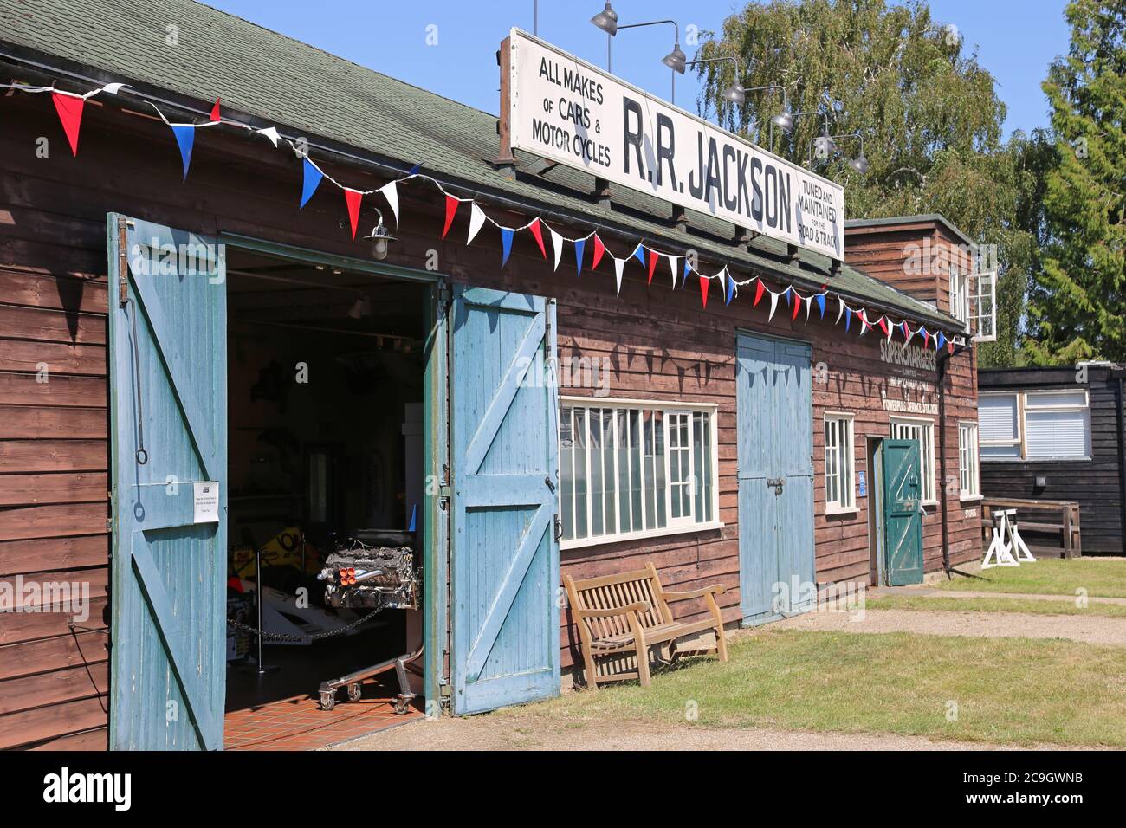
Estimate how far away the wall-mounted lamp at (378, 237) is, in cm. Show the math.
Edge pixels: (375, 208), (381, 260)
Real size ≈ 33.9 cm
Size in pixels = √((381 - 375)² + (260 - 208)²) = 52 px
Focal length ≈ 1200 px
Distance = focal length × real size / size in pixels = 1200 × 33.9 / 52 = 782.3 cm
